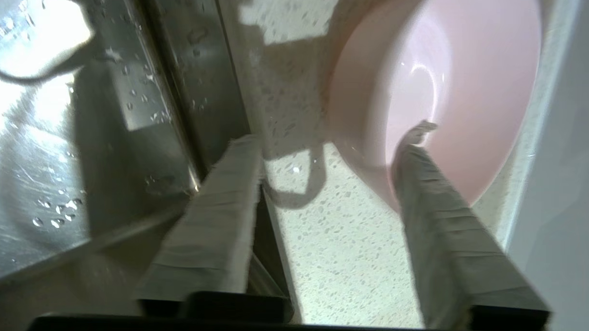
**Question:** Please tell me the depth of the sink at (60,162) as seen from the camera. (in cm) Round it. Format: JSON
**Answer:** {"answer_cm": 30}

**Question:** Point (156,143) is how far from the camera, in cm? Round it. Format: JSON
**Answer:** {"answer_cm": 34}

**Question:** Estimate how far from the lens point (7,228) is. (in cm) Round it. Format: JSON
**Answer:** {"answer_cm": 31}

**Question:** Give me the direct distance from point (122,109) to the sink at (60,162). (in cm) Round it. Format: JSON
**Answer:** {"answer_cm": 8}

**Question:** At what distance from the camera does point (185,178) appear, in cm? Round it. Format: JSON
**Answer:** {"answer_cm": 36}

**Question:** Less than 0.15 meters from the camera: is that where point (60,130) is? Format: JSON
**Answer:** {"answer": false}

